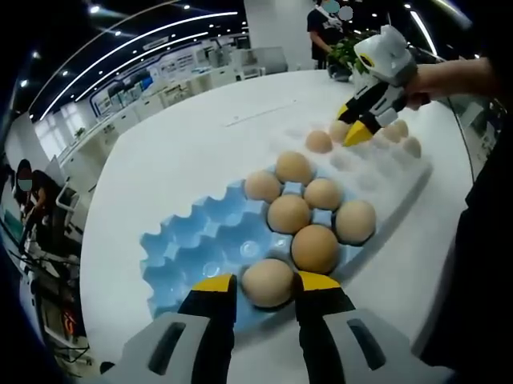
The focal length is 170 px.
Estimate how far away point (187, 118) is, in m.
0.52
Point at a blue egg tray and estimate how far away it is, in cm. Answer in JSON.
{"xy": [225, 235], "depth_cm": 15.9}
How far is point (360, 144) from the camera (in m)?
0.24
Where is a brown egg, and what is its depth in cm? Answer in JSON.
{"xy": [289, 211], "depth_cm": 14.5}
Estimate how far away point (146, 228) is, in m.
0.22
